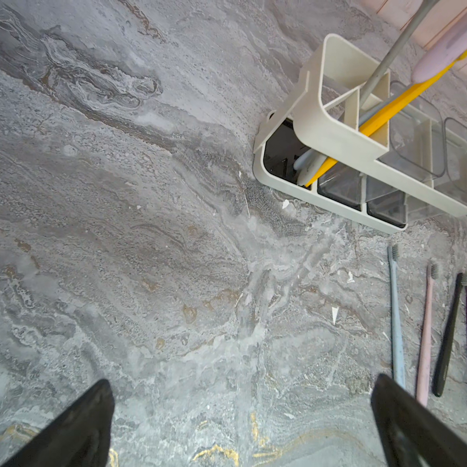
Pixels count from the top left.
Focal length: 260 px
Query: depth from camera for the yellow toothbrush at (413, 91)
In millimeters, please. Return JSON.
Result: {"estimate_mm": 193}
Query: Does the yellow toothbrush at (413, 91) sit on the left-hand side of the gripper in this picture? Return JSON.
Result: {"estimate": false}
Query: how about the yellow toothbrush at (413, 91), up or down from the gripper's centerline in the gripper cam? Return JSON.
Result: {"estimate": "up"}
